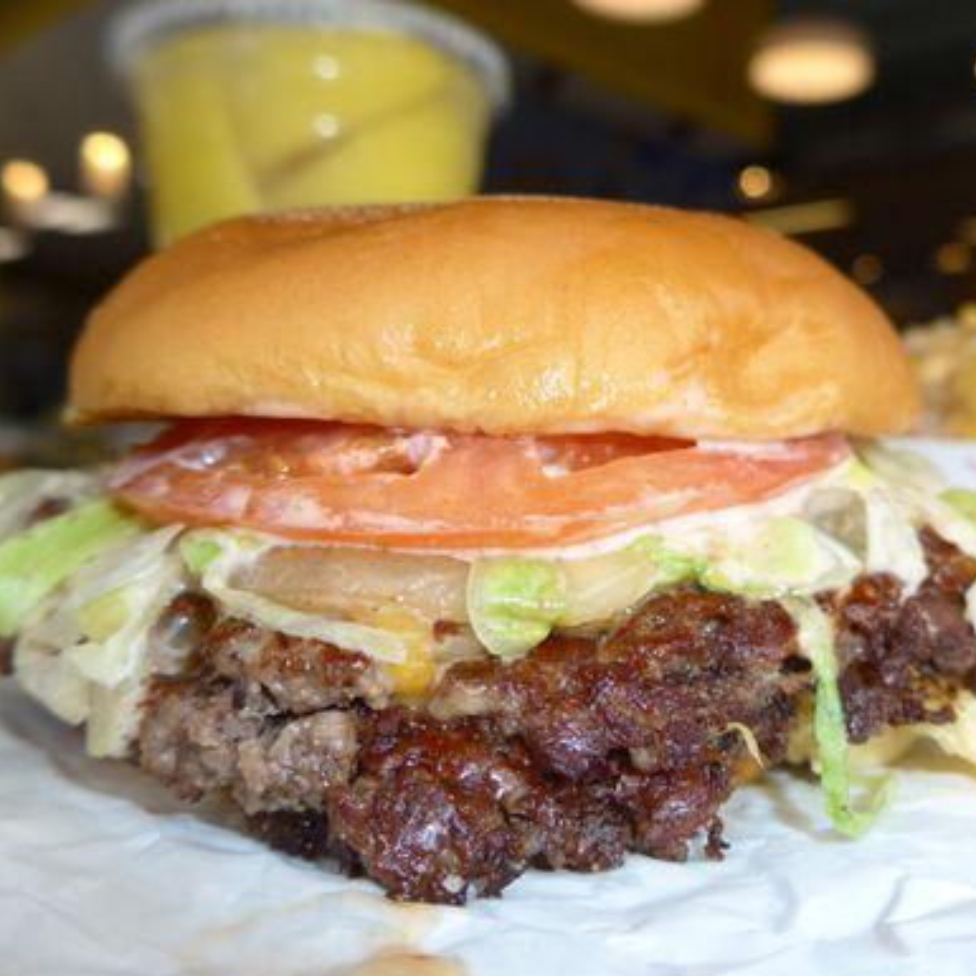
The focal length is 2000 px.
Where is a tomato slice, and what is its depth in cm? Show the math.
Pixel: (447, 480)
Opposite edges: (112, 485), (847, 449)
Size in pixels = √((847 − 112)² + (485 − 449)²) = 736 px
Physical size ≈ 9.4 cm
Depth = focal length × physical size / size in pixels = 2000 × 9.4 / 736 = 25.5 cm
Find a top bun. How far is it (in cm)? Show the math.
Pixel: (495, 328)
Opposite edges: (92, 320), (898, 343)
Size in pixels = √((898 − 92)² + (343 − 320)²) = 806 px
Physical size ≈ 10.3 cm
Depth = focal length × physical size / size in pixels = 2000 × 10.3 / 806 = 25.6 cm
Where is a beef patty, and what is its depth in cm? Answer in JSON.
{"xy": [543, 731], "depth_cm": 23.7}
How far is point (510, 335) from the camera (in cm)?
24.7
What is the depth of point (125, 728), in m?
0.26
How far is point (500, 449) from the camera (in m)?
0.25
